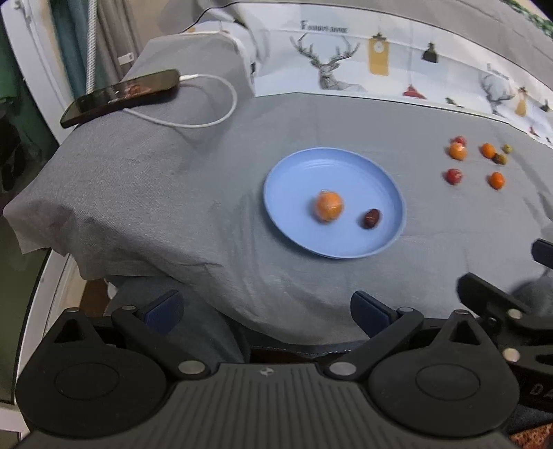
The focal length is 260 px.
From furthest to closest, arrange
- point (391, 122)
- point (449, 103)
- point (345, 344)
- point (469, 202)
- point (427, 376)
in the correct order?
point (449, 103), point (391, 122), point (469, 202), point (345, 344), point (427, 376)

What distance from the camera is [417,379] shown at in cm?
5.0

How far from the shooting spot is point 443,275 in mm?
294

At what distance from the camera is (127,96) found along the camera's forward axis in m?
0.243

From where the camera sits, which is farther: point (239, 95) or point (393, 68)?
point (393, 68)

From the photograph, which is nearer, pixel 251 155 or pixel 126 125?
pixel 126 125

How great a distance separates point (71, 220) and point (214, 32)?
46.6 centimetres

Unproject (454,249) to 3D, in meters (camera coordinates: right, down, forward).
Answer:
(0.278, 0.029, 0.313)

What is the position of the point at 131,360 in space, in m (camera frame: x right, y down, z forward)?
(-0.038, 0.036, 0.057)

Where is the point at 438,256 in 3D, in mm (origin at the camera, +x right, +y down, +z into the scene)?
(242, 37, 309)

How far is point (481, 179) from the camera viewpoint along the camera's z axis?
395 mm

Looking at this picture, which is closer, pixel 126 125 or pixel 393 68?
pixel 126 125

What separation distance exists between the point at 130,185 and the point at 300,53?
59.5 centimetres

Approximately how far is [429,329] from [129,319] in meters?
0.114

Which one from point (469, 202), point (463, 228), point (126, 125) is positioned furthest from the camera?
point (469, 202)

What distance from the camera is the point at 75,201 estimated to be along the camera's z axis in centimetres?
17.7

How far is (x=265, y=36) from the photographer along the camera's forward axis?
518mm

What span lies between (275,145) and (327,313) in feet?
0.954

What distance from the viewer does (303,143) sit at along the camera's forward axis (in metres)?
0.444

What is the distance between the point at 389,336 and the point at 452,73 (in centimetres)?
86.3

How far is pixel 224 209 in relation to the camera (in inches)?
10.85

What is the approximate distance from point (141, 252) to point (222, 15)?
65.9 cm

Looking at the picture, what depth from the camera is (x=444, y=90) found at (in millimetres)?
563
